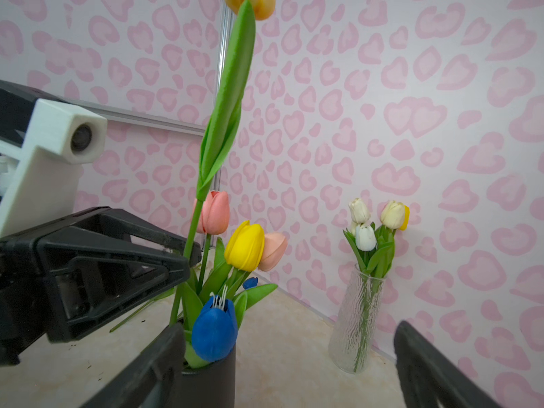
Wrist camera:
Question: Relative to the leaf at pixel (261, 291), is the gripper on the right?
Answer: yes

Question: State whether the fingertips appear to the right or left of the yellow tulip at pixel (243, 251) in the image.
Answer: right

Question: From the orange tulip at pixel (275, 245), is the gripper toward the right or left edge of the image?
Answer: right

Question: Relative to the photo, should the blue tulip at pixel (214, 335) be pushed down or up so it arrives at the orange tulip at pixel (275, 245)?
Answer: up

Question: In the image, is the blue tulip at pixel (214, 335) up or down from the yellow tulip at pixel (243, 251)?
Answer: down

